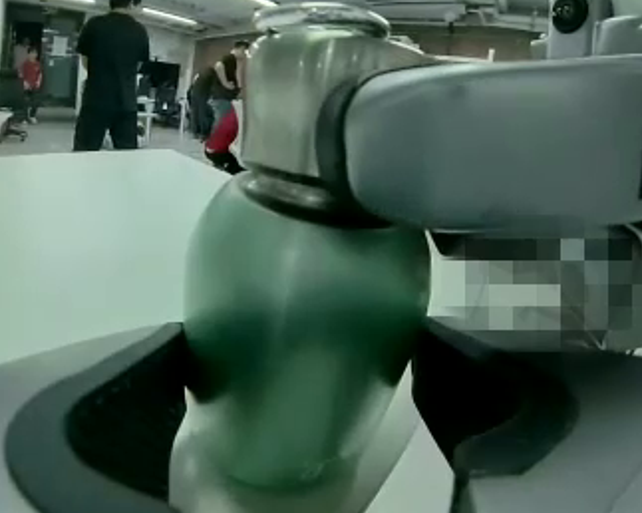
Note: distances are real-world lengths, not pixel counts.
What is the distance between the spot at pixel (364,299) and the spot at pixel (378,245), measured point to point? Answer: Approx. 1.5 centimetres.
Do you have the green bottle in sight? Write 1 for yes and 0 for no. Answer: 1
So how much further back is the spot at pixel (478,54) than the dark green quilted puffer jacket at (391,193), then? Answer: Can't see any dark green quilted puffer jacket.
